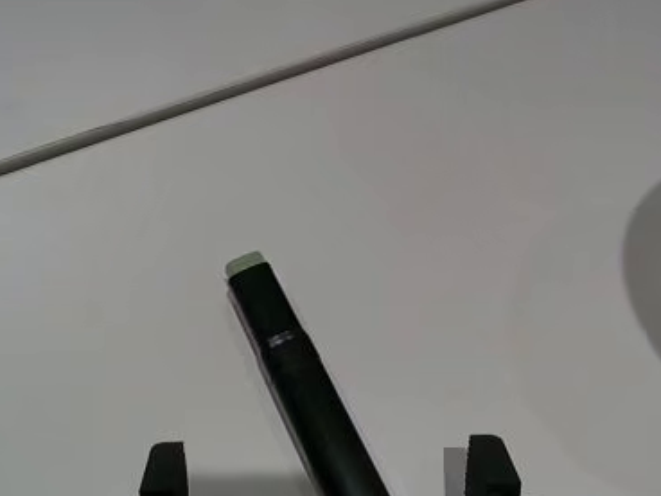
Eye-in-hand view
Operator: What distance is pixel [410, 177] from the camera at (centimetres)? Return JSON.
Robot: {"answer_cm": 23.6}
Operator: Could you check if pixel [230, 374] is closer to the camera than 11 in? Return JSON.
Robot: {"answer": true}
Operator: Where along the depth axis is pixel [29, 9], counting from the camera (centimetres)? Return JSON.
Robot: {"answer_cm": 26.1}
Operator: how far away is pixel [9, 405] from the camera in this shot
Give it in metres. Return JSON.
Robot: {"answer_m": 0.196}
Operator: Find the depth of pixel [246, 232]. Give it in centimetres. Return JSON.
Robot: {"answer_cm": 22.6}
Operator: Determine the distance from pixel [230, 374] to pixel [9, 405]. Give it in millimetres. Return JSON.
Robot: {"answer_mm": 63}
